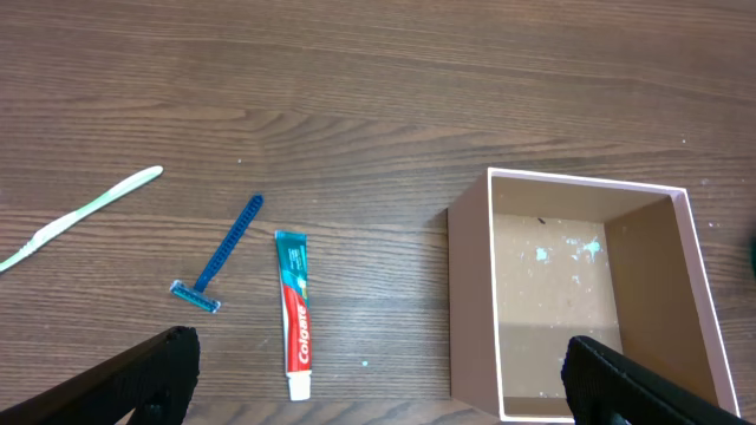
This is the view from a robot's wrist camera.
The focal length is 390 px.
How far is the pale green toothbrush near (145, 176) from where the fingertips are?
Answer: It's 35.4 cm.
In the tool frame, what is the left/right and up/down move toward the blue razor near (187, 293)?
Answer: It's 16.8 cm left and 13.7 cm down in the gripper's frame.
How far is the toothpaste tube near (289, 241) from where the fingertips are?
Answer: It's 27.2 cm.
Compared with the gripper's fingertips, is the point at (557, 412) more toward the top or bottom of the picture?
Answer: The point at (557, 412) is nearer the bottom of the picture than the gripper's fingertips.
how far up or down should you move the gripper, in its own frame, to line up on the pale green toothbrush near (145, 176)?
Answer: The gripper should go 5.6 cm down.
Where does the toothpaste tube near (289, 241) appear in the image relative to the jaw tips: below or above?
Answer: The toothpaste tube near (289, 241) appears above the jaw tips in the image.
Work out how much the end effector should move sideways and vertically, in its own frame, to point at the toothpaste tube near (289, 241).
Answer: Move 8.2 cm left and 10.7 cm down.
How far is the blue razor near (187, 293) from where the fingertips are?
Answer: It's 29.4 cm.
